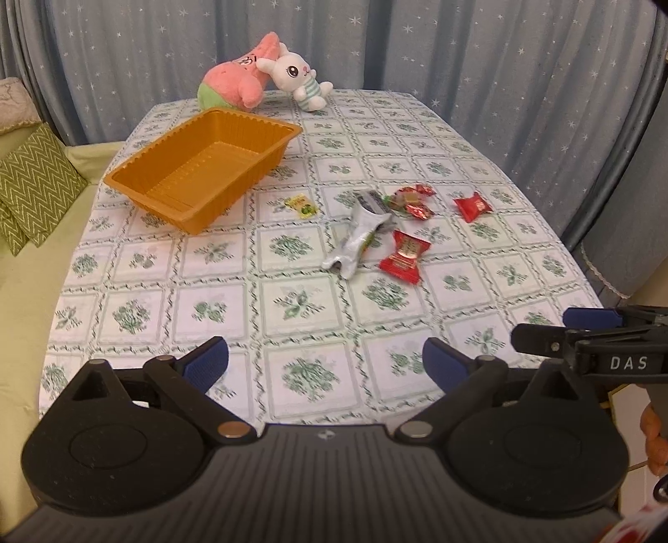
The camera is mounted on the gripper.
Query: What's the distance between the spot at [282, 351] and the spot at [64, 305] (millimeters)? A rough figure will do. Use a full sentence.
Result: Measured point to point, the spot at [282, 351] and the spot at [64, 305] are 306 mm apart.
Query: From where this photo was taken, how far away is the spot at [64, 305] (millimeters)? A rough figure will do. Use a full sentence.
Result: By my estimate, the spot at [64, 305] is 304 mm from the camera.
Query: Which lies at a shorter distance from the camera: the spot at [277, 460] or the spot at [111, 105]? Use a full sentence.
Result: Weighing the spot at [277, 460] against the spot at [111, 105] for camera distance, the nearer is the spot at [277, 460].
